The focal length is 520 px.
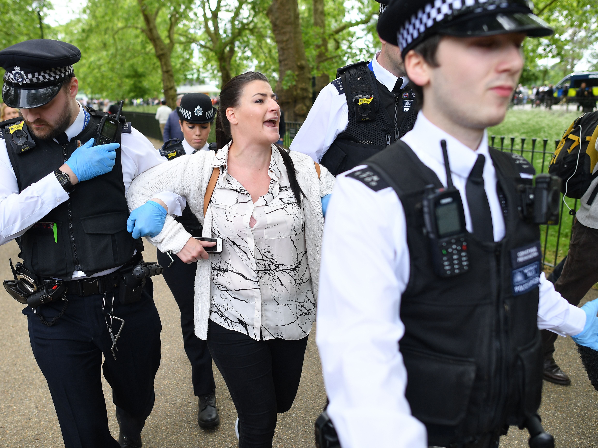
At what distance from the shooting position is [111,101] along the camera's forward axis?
4606 cm

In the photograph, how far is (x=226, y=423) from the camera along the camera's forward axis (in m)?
3.42

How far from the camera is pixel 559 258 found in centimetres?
629

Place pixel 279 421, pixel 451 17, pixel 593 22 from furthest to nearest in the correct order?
pixel 593 22 → pixel 279 421 → pixel 451 17

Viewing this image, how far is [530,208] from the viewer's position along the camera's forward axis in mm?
1404

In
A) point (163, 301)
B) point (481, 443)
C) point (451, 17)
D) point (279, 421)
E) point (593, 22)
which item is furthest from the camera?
point (593, 22)

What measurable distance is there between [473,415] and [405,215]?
569 millimetres

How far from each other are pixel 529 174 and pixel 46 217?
2139mm

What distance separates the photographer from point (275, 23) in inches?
399

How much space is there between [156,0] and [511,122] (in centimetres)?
1648

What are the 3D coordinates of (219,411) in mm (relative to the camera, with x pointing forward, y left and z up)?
(3540, 547, -1288)

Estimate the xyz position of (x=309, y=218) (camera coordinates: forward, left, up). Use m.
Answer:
(2.54, -0.05, 0.03)

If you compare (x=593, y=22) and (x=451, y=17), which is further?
(x=593, y=22)

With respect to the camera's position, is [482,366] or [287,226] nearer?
[482,366]

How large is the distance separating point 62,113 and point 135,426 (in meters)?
1.79

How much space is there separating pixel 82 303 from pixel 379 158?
1.86 m

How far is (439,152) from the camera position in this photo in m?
1.35

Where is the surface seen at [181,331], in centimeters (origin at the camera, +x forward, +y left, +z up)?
(489, 111, -102)

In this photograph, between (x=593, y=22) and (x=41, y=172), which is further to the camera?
(x=593, y=22)

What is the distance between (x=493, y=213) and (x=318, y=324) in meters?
0.55

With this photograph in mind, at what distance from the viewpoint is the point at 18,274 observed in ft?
8.49

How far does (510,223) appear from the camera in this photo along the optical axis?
137cm

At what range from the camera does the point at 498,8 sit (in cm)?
123
